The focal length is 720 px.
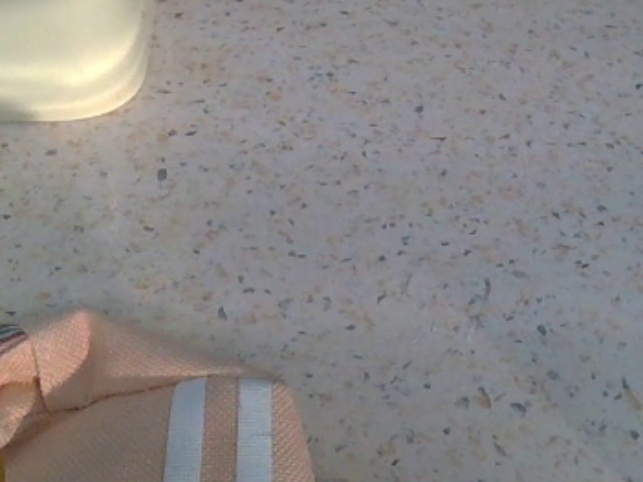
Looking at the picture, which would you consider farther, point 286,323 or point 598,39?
point 598,39

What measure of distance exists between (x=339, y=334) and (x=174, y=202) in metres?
0.069

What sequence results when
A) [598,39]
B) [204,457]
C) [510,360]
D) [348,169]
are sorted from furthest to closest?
1. [598,39]
2. [348,169]
3. [510,360]
4. [204,457]

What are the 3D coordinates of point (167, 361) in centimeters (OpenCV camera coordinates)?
(-3.3, 2.6, 15.5)

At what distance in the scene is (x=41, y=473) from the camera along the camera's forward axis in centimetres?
14.3

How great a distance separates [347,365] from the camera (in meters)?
0.192

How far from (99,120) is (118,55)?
0.023 metres

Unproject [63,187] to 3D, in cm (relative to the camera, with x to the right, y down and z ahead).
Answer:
(-8.1, -1.7, 22.6)

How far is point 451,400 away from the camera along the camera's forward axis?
187mm

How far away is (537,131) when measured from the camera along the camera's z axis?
0.835 ft

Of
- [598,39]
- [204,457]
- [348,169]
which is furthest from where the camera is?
[598,39]

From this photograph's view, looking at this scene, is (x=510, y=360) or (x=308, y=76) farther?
(x=308, y=76)

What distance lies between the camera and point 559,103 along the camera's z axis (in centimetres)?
26.5

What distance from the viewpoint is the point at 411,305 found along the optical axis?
8.06 inches

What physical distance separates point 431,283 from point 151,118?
0.113 m

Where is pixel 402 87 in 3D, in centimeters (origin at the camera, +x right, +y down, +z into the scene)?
(3.1, -5.8, 26.6)

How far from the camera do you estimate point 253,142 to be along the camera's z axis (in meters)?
0.243

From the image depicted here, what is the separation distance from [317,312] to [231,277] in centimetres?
2.7

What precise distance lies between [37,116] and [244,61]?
7.7 centimetres

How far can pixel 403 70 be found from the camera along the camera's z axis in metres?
0.273

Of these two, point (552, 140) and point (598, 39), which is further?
point (598, 39)

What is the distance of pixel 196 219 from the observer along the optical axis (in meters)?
0.221
